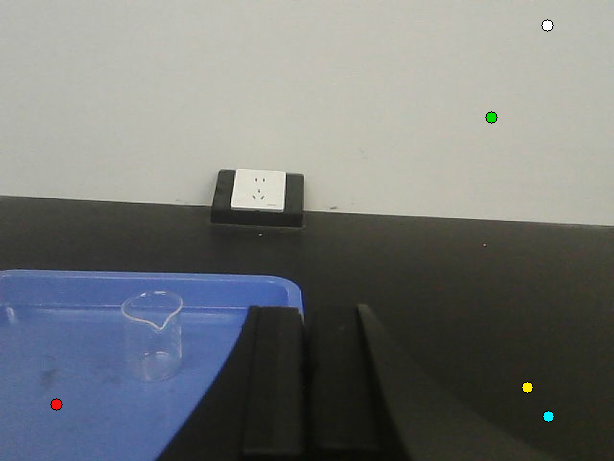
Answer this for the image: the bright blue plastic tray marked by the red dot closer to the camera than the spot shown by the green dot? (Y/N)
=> Y.
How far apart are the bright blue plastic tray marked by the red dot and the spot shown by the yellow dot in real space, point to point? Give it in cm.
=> 37.9 cm.
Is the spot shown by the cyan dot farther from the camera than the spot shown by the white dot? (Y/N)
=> N.
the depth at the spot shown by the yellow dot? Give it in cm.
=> 40.7 cm.
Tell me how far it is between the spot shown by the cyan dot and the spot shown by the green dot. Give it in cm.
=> 53.5 cm.
